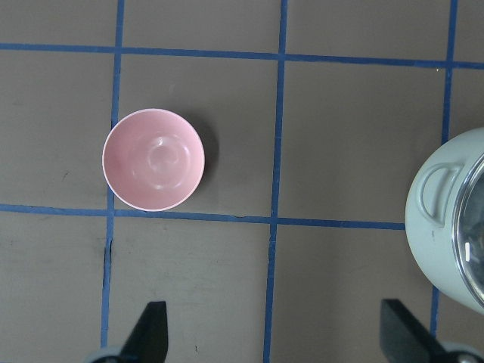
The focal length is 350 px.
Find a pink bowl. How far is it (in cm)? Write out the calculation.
Position in the image: (153, 156)
Opposite edges: (102, 159), (204, 159)
Size in the image = 204 - 102 = 102 px
Real size: about 13.4 cm
Distance = focal length * real size / size in the image = 350 * 13.4 / 102 = 46.0 cm
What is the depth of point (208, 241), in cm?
51.5
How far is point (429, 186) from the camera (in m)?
0.433
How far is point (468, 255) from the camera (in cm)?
39.5
